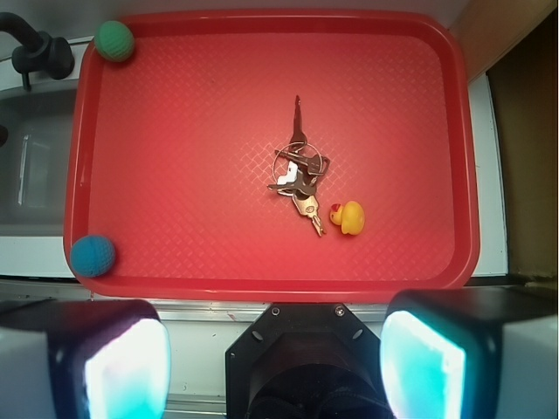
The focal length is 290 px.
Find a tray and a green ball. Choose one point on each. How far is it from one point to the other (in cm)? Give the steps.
Tray: at (437, 131), depth ≈ 31.5 cm
Green ball: at (114, 40), depth ≈ 32.0 cm
Gap in the image plane ≈ 38.6 cm
Depth gap = 32.0 − 31.5 = 0.5 cm
Total distance = √(gap in the image plane² + depth gap²) = √(38.6² + 0.5²) = 38.6 cm
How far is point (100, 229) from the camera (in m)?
0.315
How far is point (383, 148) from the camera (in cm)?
31.3
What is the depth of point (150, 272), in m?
0.307
